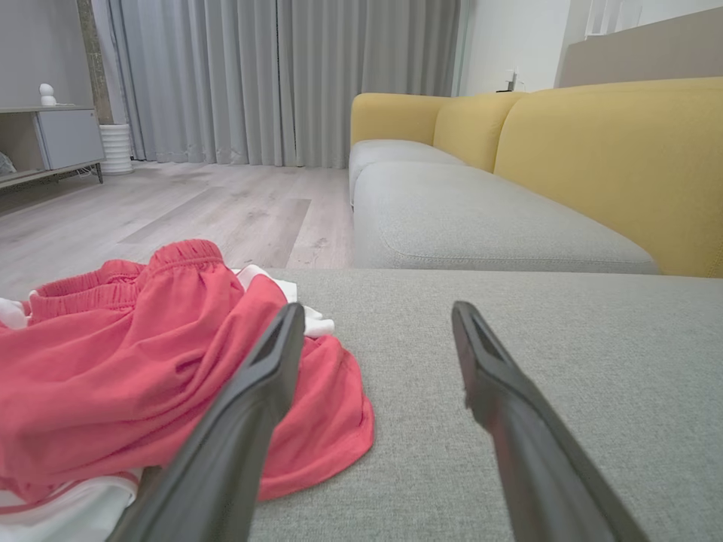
Q: How much farther off is the spot at column 180, row 121 than the garment near column 108, row 385? Tell me briefly.
A: 3.319 m farther.
Q: Work out whether the spot at column 647, row 457 or the spot at column 3, row 92 is the more distant one. Answer in a sentence.
A: The more distant is the spot at column 3, row 92.
Q: Using depth, how far is the spot at column 647, row 457 from the spot at column 3, row 92? Tell me briefly.
A: About 3.230 m apart.
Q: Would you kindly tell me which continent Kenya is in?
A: Kenya is in Africa.
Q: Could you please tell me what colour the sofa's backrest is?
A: The sofa's backrest is yellow.
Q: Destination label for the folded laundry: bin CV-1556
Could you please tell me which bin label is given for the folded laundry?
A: Bin CV-1556
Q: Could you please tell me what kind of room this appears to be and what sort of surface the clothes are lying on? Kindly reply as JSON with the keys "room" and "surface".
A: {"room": "living room", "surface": "grey fabric upholstery"}
Q: how far apart the spot at column 660, row 359 and the garment near column 108, row 385
Tell me briefly.
A: Roughly 0.377 m.
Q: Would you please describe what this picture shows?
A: Two dark gripper fingers reach over a grey fabric seat beside a crumpled pile of red and white clothing, with a yellow-backed sofa, a low cabinet and long curtains in the background.
